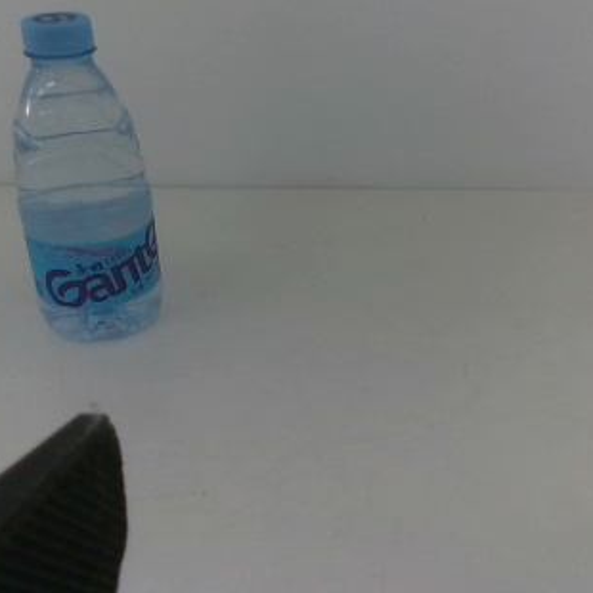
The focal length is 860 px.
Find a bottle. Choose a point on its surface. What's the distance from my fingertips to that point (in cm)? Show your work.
Where the fingertips would meet: at (383, 486), depth: about 11.9 cm
Bottle: at (81, 173), depth: about 42.1 cm
Forward = object depth - fingertip depth = 42.1 - 11.9 = 30.2 cm
Right of the fingertips: about -12.8 cm
Down from the fingertips: about -7.1 cm
Straight-line distance = sqrt(forward^2 + right^2 + down^2) = sqrt(30.2^2 + (-12.8)^2 + (-7.1)^2) = 33.6 cm
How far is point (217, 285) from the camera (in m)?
0.52
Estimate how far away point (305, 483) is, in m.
0.37
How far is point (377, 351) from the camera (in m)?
0.46
